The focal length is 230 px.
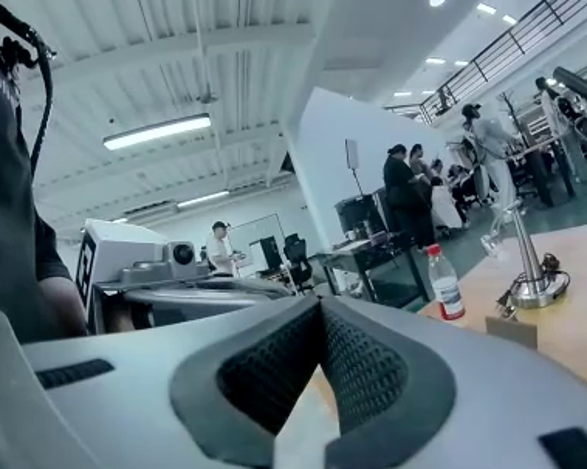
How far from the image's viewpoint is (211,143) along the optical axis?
10.856 feet

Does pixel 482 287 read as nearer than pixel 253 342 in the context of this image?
No

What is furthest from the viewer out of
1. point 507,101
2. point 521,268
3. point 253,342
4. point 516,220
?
point 507,101

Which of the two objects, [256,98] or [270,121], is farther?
[270,121]

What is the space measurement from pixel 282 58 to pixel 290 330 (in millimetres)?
2625

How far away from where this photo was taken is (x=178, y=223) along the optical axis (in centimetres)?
451.4

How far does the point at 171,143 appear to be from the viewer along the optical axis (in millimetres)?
3094

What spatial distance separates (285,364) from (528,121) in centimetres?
426.7

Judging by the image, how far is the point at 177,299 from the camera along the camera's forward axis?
0.124 metres

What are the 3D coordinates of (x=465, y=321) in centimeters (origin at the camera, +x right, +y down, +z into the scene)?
(42.0, 23.8, 49.6)

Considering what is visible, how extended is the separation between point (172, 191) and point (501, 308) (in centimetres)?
497.8

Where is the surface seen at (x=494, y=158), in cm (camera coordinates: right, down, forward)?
(230.5, -78.9, 200.2)

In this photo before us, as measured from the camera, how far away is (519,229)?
421 millimetres

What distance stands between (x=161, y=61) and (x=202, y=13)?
474mm

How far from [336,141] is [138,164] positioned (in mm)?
3015

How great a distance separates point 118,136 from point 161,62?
88.9 centimetres

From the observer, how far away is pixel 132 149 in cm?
286.3

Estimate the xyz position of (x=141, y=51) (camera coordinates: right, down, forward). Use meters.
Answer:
(-1.198, -1.285, 1.286)

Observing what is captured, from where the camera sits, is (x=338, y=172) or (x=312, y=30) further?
(x=338, y=172)

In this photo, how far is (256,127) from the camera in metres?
3.313

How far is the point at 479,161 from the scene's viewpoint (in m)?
2.159

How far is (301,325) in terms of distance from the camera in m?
0.099

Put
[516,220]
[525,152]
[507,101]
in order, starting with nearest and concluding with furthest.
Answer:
[516,220] → [525,152] → [507,101]
